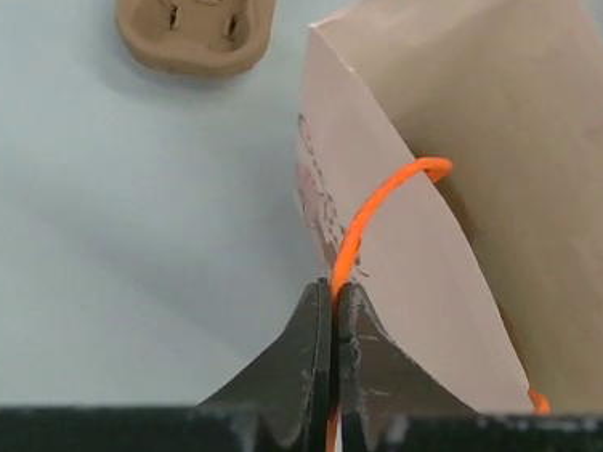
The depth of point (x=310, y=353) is 98 mm.
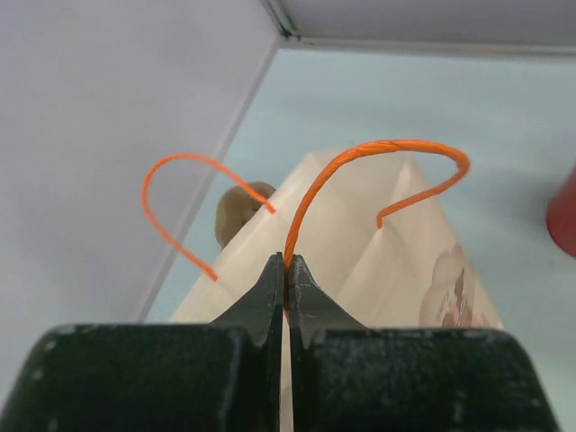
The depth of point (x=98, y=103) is 495 mm.
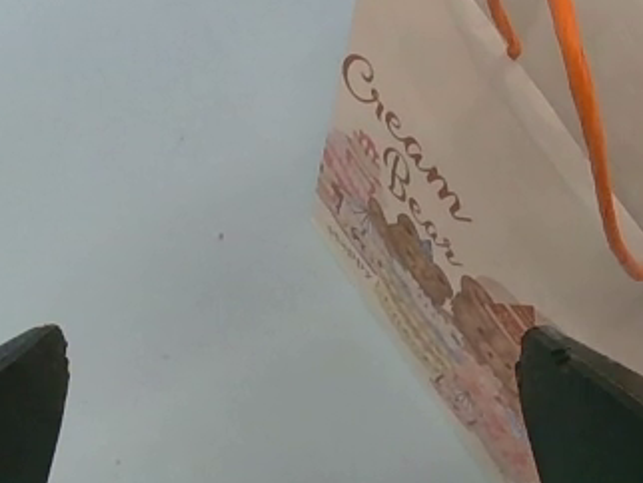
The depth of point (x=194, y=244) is 475 mm.
